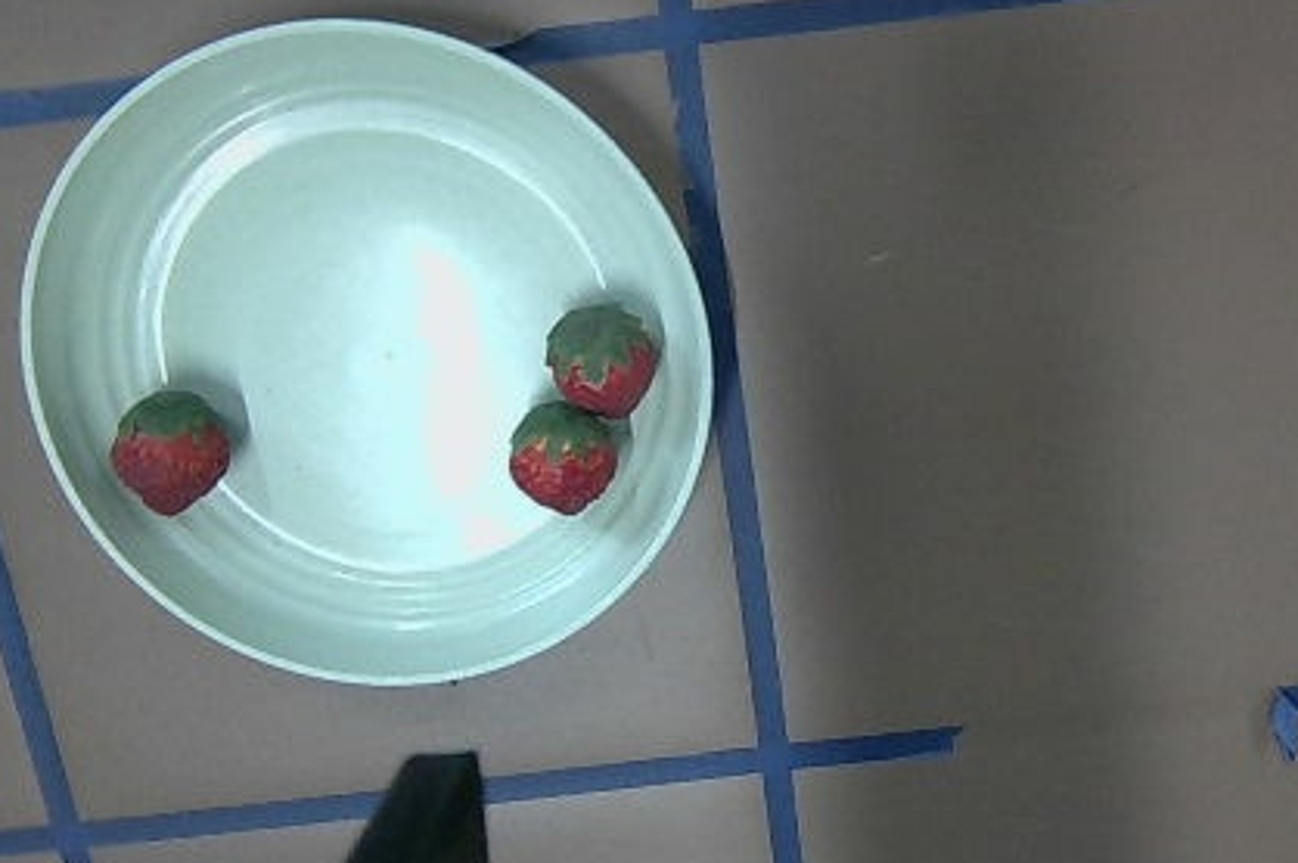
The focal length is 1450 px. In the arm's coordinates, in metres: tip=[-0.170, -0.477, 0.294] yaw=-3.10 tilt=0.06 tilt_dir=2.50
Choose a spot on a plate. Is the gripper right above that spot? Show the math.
Plate: pixel (330, 228)
Spot straight below the gripper: (829, 328)
Error right in the picture: about -0.147 m
Error up in the picture: about 0.035 m
Picture right, in the arm's axes = (cos(yaw), sin(yaw)) = (cos(-3.10), sin(-3.10)) = (-0.999, -0.042)
Picture up, in the arm's axes = (-sin(yaw), cos(yaw)) = (0.042, -0.999)
Move = error right * picture right + error up * picture up = -0.147 * (-0.999, -0.042) + 0.035 * (0.042, -0.999) = (0.148, -0.029) m
New position = tip + move = (-0.170, -0.477) + (0.148, -0.029) = (-0.022, -0.506) m
Length of the move = sqrt(0.148^2 + (-0.029)^2) = 0.151 m
Lined up (within 0.02 m)? 0.151 >= 0.02, so no
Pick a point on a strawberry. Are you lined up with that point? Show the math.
Strawberry: pixel (172, 445)
Spot straight below the gripper: (829, 328)
Error right in the picture: about -0.192 m
Error up in the picture: about -0.024 m
Picture right, in the arm's axes = (cos(yaw), sin(yaw)) = (cos(-3.10), sin(-3.10)) = (-0.999, -0.042)
Picture up, in the arm's axes = (-sin(yaw), cos(yaw)) = (0.042, -0.999)
Move = error right * picture right + error up * picture up = -0.192 * (-0.999, -0.042) + (-0.024) * (0.042, -0.999) = (0.191, 0.032) m
New position = tip + move = (-0.170, -0.477) + (0.191, 0.032) = (0.021, -0.445) m
Length of the move = sqrt(0.191^2 + 0.032^2) = 0.194 m
Lined up (within 0.02 m)? 0.194 >= 0.02, so no
